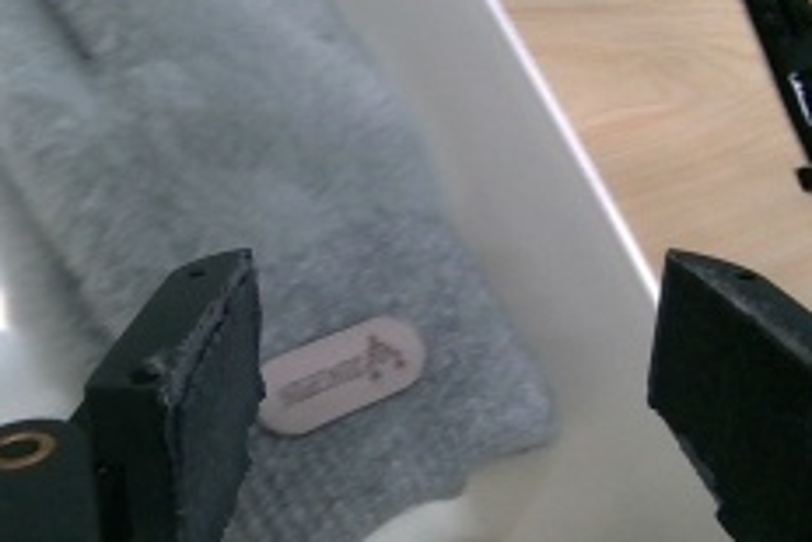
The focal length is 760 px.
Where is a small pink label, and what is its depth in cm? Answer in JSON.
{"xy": [341, 372], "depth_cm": 15.5}
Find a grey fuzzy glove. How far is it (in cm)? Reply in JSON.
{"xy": [229, 190], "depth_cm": 16.3}
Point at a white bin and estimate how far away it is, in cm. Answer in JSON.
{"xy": [561, 208], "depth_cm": 17.5}
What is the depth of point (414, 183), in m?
0.18
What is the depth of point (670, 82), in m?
0.38
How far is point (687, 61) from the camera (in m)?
0.40
